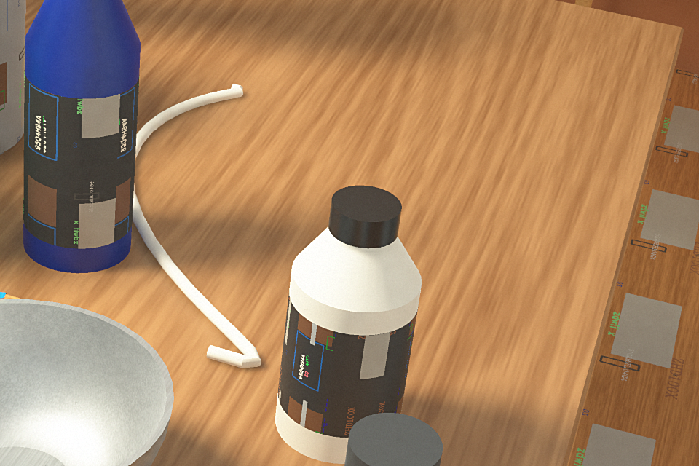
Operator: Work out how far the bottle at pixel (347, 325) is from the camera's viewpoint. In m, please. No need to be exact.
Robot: 0.69 m.
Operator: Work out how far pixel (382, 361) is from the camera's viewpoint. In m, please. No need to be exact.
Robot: 0.70 m.
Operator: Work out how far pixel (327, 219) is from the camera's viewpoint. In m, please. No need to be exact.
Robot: 0.90 m.
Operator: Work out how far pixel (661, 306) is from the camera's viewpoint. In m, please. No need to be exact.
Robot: 2.24 m.
